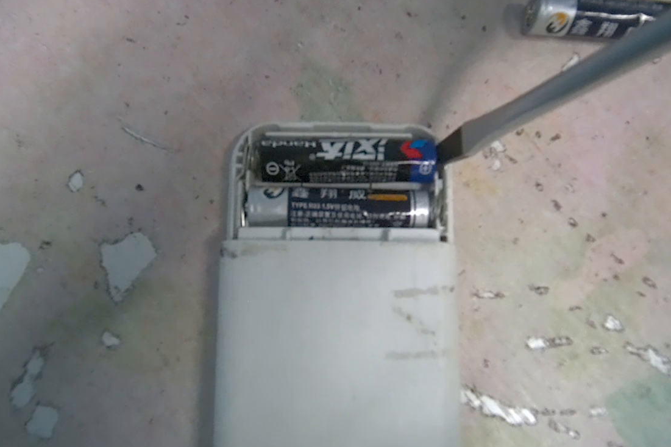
(1) How long is the black battery at x=339, y=160 in reality (cm)? Tell me briefly.
Solution: Maybe 4.2 centimeters.
(2) Looking at the picture, what's the actual width of the black battery at x=339, y=160 (cm)? Tell me briefly.
Solution: Approximately 1.0 centimeters.
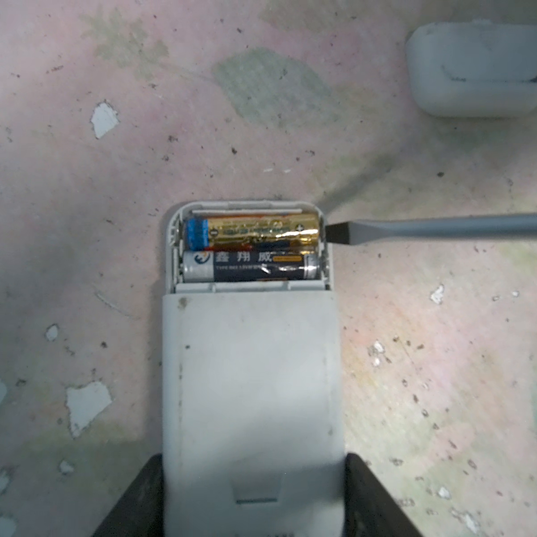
(3) How long is the gold battery at x=251, y=232 in reality (cm)? Tell me briefly.
Solution: Maybe 4.4 centimeters.
